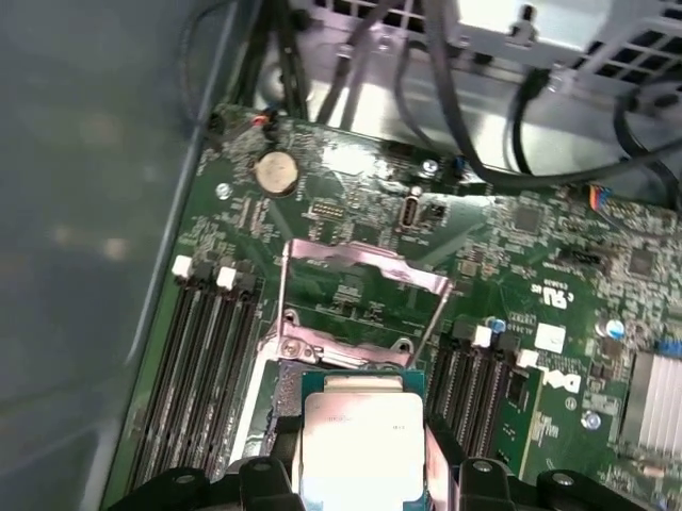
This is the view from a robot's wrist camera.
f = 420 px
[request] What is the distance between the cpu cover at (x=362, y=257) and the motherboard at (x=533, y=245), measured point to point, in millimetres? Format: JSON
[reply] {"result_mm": 83}
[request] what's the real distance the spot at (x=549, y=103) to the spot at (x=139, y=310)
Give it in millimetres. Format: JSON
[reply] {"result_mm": 231}
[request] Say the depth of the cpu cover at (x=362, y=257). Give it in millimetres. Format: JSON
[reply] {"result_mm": 201}
